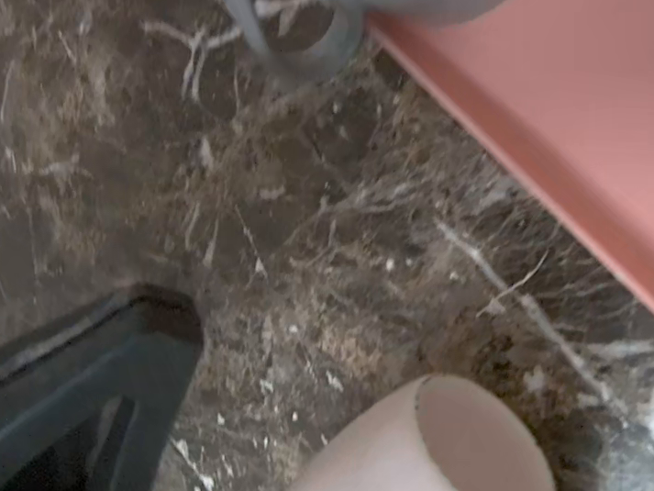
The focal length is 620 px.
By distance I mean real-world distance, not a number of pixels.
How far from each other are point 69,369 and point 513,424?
0.12 m

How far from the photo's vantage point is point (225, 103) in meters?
0.29

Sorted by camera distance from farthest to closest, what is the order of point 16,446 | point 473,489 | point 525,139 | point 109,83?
1. point 109,83
2. point 525,139
3. point 473,489
4. point 16,446

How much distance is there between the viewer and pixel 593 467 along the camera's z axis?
0.619 feet

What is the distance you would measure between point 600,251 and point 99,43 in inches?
11.58

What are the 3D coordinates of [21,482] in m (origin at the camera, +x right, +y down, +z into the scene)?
(-0.063, 0.047, 0.150)

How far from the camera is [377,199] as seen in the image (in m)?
0.24

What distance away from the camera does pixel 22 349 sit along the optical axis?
0.12 metres

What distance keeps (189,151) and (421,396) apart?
184mm

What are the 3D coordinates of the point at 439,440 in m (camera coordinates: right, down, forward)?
(0.032, 0.049, 0.166)

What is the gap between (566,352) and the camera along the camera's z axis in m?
0.19

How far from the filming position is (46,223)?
415mm

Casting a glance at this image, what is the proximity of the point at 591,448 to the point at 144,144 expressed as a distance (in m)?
0.26

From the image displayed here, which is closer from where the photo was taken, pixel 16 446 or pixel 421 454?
pixel 16 446

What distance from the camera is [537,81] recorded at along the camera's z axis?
7.26 inches

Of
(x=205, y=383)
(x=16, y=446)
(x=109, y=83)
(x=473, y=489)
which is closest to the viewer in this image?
(x=16, y=446)

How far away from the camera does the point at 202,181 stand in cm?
30.9

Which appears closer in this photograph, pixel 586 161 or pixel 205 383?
pixel 586 161

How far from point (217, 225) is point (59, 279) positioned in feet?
0.50

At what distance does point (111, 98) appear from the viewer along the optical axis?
1.160 feet

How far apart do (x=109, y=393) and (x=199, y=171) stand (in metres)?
0.20

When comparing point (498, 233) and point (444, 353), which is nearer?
point (498, 233)

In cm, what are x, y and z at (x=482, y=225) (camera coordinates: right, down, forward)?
(5.5, -0.7, 20.7)
